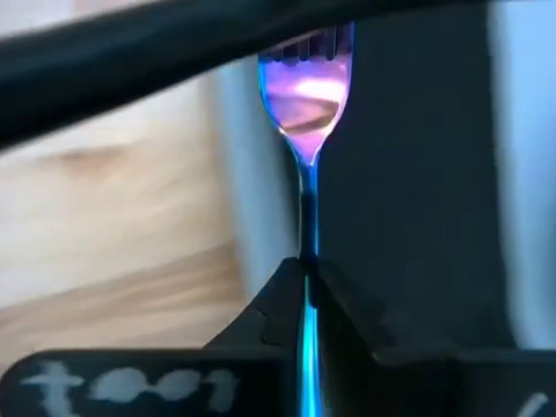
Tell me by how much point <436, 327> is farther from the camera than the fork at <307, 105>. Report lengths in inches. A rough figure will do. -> ~4 inches
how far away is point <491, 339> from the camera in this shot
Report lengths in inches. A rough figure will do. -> ~9 inches
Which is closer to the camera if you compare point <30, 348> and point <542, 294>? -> point <30, 348>
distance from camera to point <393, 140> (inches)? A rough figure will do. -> ~7 inches
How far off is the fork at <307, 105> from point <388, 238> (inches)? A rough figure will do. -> ~4 inches
